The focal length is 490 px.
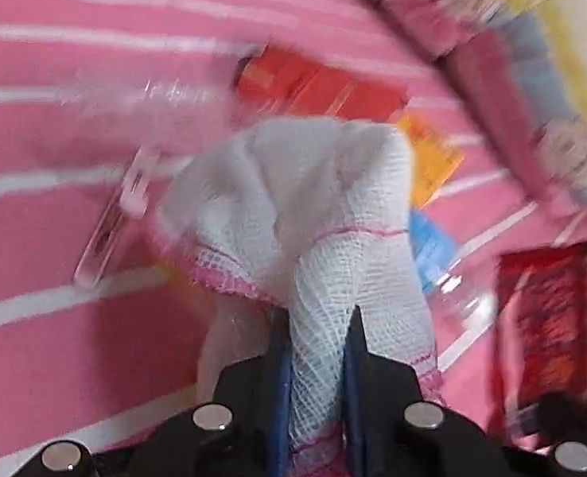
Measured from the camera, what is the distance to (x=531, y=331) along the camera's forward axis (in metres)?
0.201

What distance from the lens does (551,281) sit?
20.6 cm

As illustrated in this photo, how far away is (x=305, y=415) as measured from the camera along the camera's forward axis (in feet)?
0.327

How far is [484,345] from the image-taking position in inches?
14.56

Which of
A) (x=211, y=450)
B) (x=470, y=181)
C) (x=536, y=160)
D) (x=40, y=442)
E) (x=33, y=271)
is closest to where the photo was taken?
(x=211, y=450)

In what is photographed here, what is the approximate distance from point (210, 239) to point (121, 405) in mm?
102

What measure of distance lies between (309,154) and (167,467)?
0.107 m

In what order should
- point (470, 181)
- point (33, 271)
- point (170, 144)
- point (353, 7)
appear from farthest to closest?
point (353, 7) > point (470, 181) > point (170, 144) > point (33, 271)

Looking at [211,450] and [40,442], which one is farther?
[40,442]

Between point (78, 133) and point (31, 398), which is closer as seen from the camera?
point (31, 398)

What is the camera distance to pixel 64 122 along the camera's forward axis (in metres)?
0.261

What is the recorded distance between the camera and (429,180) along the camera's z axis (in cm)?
39.6

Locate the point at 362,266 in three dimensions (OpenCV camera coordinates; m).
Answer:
(0.016, 0.007, 0.117)

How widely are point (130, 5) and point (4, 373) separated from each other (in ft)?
1.063

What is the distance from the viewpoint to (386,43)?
68.6 cm

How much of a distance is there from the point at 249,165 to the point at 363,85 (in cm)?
26.4

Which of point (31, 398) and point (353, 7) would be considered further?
point (353, 7)

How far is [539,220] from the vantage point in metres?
0.625

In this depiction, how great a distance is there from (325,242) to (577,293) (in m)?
0.140

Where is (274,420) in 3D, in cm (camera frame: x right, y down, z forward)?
(-0.4, 3.2, 8.2)

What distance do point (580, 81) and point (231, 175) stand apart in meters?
0.617

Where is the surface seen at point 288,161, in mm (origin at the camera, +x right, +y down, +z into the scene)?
(-2, -24, 151)

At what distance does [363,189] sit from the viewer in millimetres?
133
